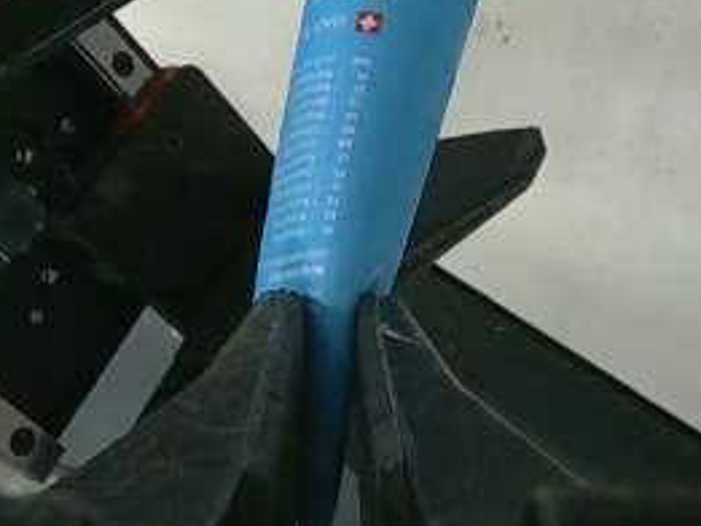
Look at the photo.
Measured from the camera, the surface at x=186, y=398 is 0.099 m away.
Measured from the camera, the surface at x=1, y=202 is 0.211 m away.
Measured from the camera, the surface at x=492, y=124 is 0.469 m away.
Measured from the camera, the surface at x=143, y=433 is 0.091 m away.
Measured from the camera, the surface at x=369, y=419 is 0.095 m away.
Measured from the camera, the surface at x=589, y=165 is 0.426 m away.
